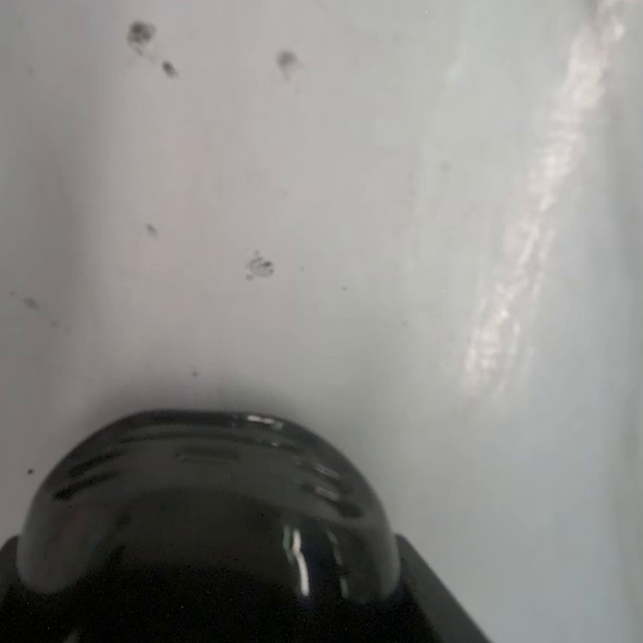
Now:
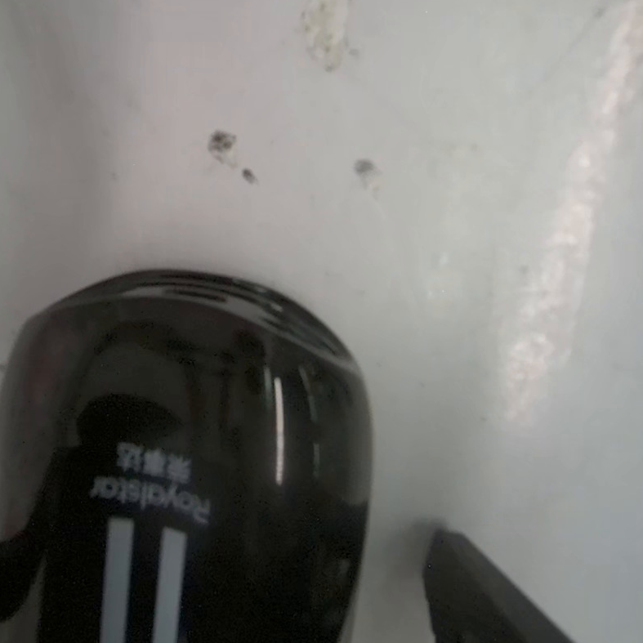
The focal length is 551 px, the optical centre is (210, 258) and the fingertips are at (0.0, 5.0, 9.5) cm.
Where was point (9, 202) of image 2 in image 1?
out of view
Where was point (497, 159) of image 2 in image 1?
[420, 51]
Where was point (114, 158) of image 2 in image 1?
[30, 50]
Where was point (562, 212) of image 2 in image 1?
[485, 107]
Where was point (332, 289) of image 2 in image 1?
[254, 191]
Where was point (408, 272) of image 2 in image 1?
[329, 170]
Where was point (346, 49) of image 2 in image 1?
out of view
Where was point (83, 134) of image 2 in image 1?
out of view
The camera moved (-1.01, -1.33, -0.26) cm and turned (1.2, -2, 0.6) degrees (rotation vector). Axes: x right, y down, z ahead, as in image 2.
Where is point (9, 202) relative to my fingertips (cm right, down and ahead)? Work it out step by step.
Match in image 1: out of view, so can't triangulate
Depth ≈ 9.8 cm
Right of the camera = (x − centre x) × depth / focal length = (9 − 210) × 9.8 / 551 = -3.6 cm
Down from the camera = (y − centre y) × depth / focal length = (202 − 258) × 9.8 / 551 = -1.0 cm
From the fingertips = (right, down, depth) − fingertips = (-3.6, -1.0, 9.8) − (0.0, 5.0, 9.5) = (-3.6, -6.0, 0.3) cm
Would the fingertips close on that exact spot? no
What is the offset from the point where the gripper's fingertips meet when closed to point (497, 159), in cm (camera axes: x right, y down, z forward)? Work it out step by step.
Match in image 1: (420, 51)
Lens distortion: small
With the camera's turn undone = (420, 51) rotated by (-1.2, 2, -0.6) degrees = (438, 59)
Shift in y = 59 − 159 = -100 px
Pixels from centre = 59 − 258 = -199 px
Depth = (focal length × move down − pixels from centre × move ahead) / shift = (551 × (-1.33) − (-199) × (-0.26)) / (-100) = (-732.83 − 51.74) / (-100) = -784.57 / (-100) = 7.8 cm
Right of the camera = (x − centre x) × depth / focal length = (497 − 210) × 7.8 / 551 = 4.1 cm
Down from the camera = (y − centre y) × depth / focal length = (159 − 258) × 7.8 / 551 = -1.4 cm
From the fingertips = (right, down, depth) − fingertips = (4.1, -1.4, 7.8) − (0.0, 5.0, 9.5) = (4.1, -6.4, -1.7) cm
Would the fingertips close on that exact spot? no
